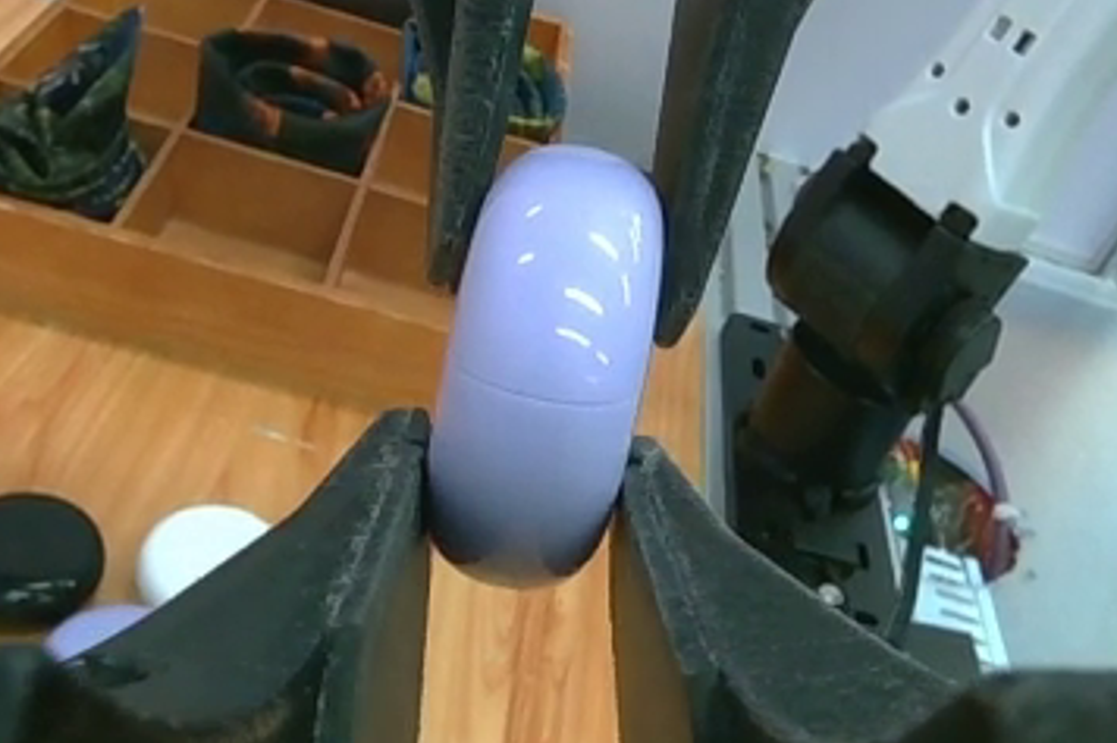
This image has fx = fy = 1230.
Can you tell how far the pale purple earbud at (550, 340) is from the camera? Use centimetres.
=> 11.6
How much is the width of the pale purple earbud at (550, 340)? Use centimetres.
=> 1.9
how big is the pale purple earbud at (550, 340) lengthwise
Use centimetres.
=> 4.5
